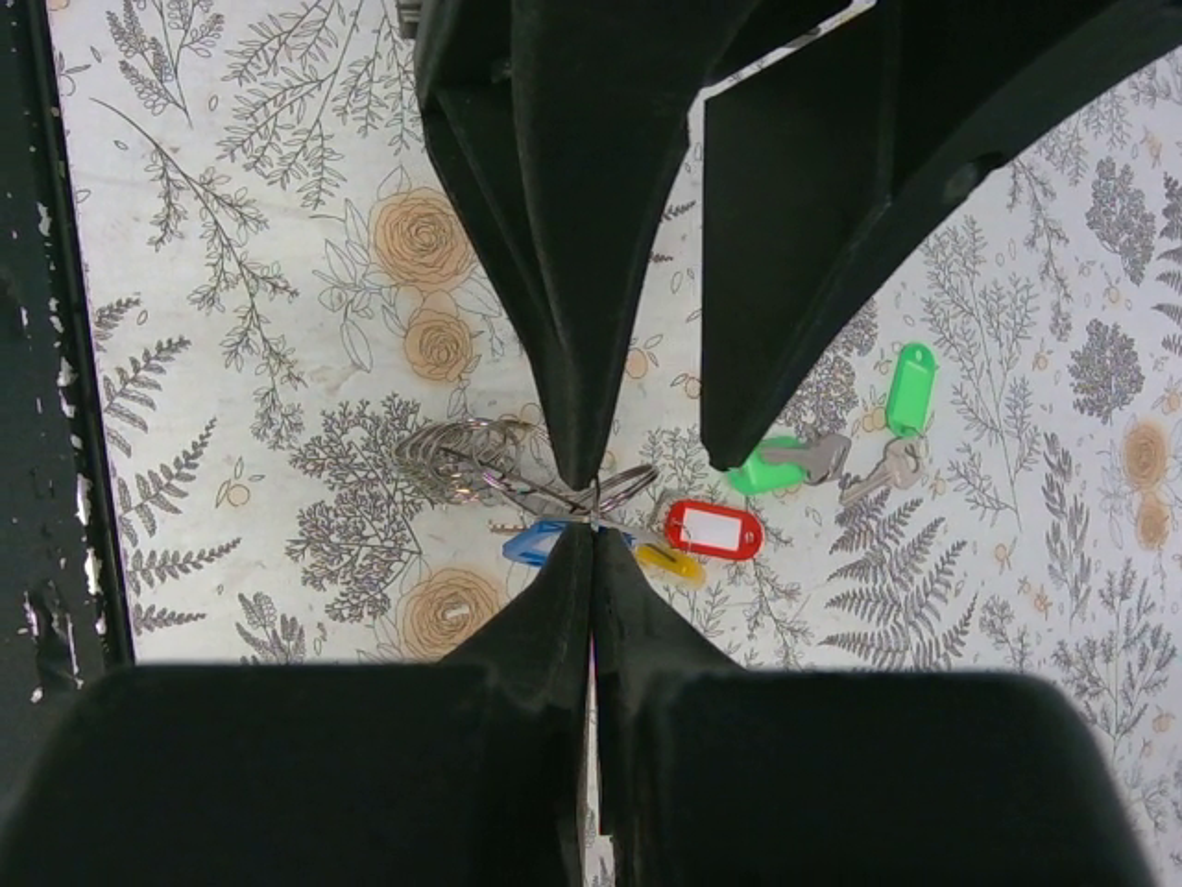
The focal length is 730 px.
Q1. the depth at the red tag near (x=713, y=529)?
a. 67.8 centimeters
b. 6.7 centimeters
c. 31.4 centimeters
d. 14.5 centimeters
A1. c. 31.4 centimeters

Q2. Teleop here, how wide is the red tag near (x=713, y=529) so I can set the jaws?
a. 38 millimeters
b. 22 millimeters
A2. b. 22 millimeters

